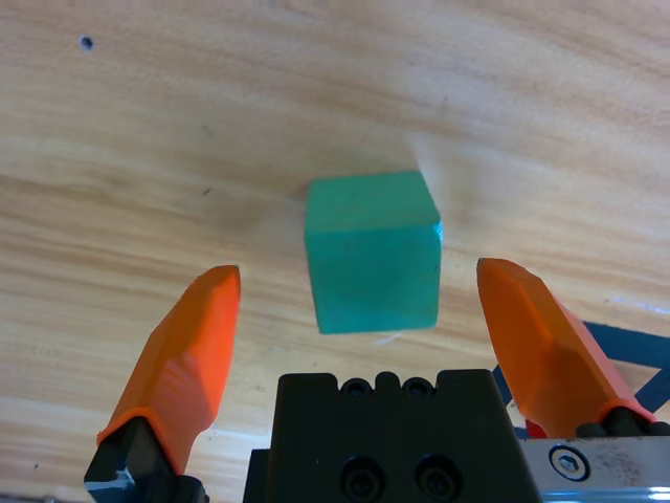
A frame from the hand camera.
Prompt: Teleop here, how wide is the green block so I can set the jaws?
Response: Roughly 39 mm.

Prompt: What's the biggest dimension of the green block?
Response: I make the green block about 55 mm.

